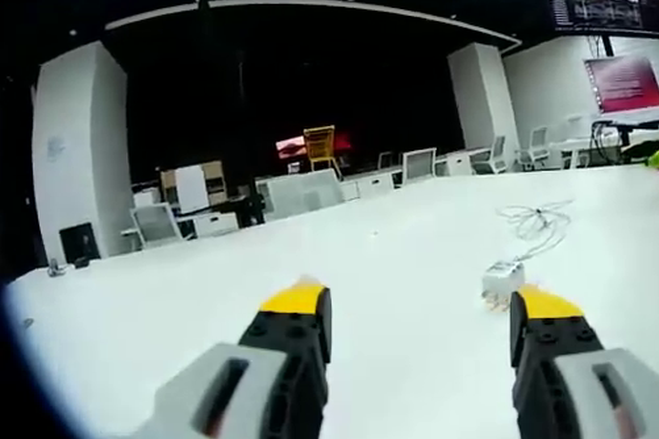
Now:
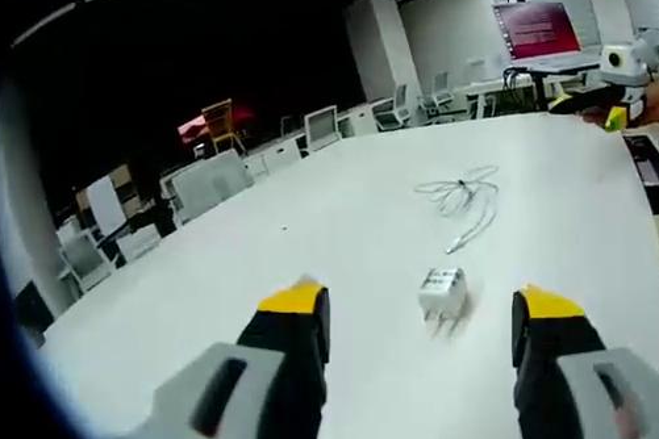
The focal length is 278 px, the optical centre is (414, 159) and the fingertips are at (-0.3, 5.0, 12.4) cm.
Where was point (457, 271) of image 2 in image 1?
[518, 264]
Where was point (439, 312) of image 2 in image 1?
[494, 294]
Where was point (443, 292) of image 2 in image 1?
[504, 276]
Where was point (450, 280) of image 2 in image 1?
[511, 269]
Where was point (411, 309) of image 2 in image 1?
[473, 292]
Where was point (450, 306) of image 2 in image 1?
[505, 289]
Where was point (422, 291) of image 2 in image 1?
[486, 273]
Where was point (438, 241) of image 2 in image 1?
[509, 251]
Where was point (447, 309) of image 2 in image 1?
[502, 292]
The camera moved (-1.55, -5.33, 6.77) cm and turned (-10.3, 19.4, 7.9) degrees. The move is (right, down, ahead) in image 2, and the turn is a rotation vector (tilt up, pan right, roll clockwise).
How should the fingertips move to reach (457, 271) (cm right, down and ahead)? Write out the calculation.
In image 1: (518, 264)
Lens distortion: large, but it has little effect on this depth
Corrected for the turn = (518, 264) rotated by (10.3, -19.4, -7.9) degrees = (426, 197)
Shift in y = 197 - 271 = -74 px
Pixels from centre = 197 - 159 = 38 px
Depth = (focal length * move down - pixels from centre * move ahead) / shift = (278 * (-5.33) - 38 * 6.77) / (-74) = (-1481.74 - 257.26) / (-74) = -1739 / (-74) = 23.5 cm
Right of the camera: about 3.8 cm
Down from the camera: about 10.1 cm
From the fingertips = (right, down, depth) - fingertips = (3.8, 10.1, 23.5) - (-0.3, 5.0, 12.4) = (4.1, 5.1, 11.1) cm
Between the fingers? no
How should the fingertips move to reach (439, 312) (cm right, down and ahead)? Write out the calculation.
In image 1: (494, 294)
Lens distortion: large, but it has little effect on this depth
Corrected for the turn = (494, 294) rotated by (10.3, -19.4, -7.9) degrees = (408, 227)
Shift in y = 227 - 312 = -85 px
Pixels from centre = 227 - 159 = 68 px
Depth = (focal length * move down - pixels from centre * move ahead) / shift = (278 * (-5.33) - 68 * 6.77) / (-85) = (-1481.74 - 460.36) / (-85) = -1942.1 / (-85) = 22.8 cm
Right of the camera: about 2.3 cm
Down from the camera: about 14.1 cm
From the fingertips = (right, down, depth) - fingertips = (2.3, 14.1, 22.8) - (-0.3, 5.0, 12.4) = (2.6, 9.1, 10.4) cm
Between the fingers? no
